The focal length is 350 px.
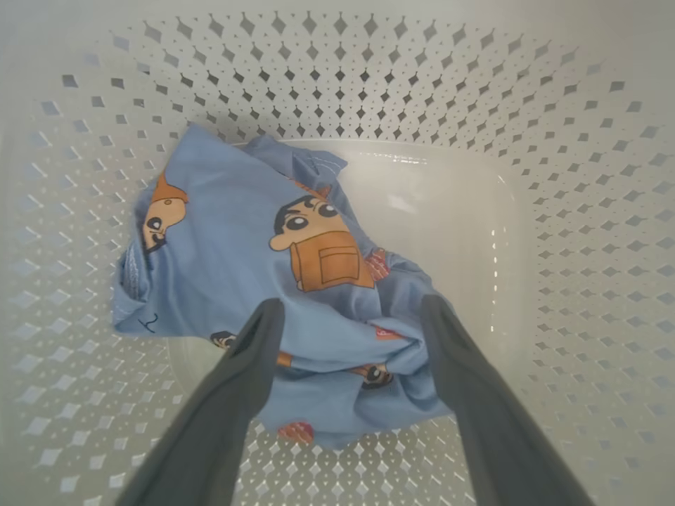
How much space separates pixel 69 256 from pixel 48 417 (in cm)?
6.2

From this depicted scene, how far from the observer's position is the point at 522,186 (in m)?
0.178

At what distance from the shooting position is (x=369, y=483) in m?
0.181

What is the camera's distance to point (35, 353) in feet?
0.438

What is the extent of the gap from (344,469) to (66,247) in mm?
169

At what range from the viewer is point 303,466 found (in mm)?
185

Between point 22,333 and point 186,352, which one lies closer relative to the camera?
point 22,333

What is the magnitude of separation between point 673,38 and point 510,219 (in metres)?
0.112

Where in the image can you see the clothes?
[228, 261]

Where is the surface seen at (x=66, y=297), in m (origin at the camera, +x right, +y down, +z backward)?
(-0.111, 0.018, -0.146)

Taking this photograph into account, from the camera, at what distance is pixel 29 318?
131 mm

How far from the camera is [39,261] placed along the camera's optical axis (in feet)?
0.436

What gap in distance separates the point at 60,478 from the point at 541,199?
243mm

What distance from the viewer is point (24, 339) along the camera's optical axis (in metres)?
0.129

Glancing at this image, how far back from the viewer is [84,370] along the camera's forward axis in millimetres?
153

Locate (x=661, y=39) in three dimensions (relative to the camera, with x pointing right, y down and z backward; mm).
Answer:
(96, -63, -89)
